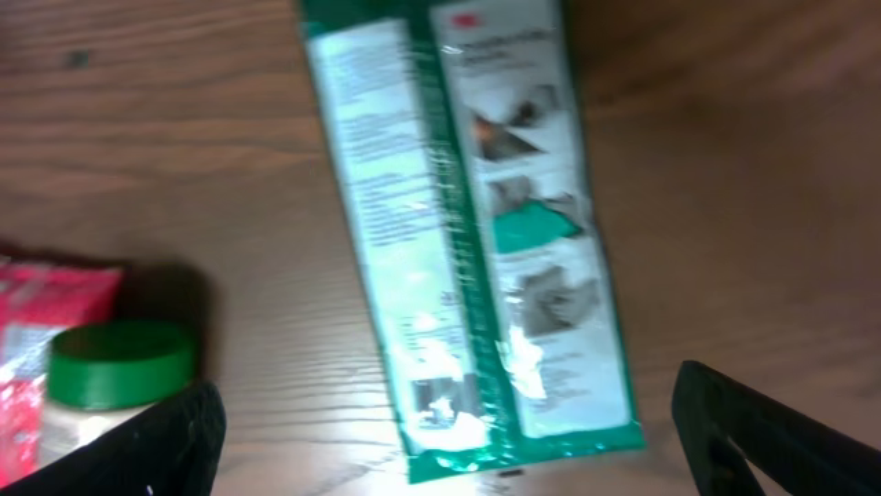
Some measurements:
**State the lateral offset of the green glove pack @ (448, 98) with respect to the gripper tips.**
5 mm to the right

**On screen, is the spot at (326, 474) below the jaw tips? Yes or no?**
yes

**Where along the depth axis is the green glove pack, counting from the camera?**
232 mm

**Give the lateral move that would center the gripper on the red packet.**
216 mm to the left

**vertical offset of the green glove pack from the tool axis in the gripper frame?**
44 mm up

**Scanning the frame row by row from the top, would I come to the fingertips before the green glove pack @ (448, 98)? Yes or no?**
no

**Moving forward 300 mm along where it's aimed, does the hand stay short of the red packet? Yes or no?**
no

